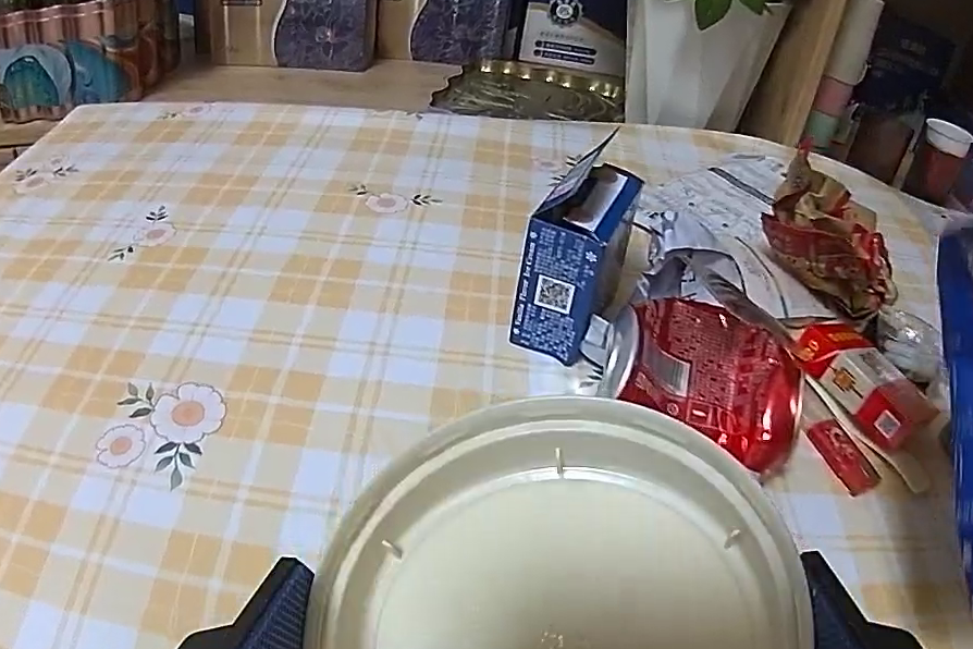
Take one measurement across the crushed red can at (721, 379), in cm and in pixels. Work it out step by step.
Physical span ≈ 8.4 cm
Edge pixels: (640, 334), (797, 421)
Apparent span = sqrt((797 - 640)^2 + (421 - 334)^2) = 179 px
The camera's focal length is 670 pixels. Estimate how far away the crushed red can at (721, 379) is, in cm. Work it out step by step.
Distance = focal length * physical span / apparent span = 670 * 8.4 / 179 = 31.4 cm
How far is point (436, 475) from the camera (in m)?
0.123
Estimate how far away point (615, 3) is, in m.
0.780
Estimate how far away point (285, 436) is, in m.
0.297
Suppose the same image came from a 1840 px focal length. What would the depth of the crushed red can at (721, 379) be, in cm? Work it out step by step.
Distance = focal length * physical span / apparent span = 1840 * 8.4 / 179 = 86.3 cm
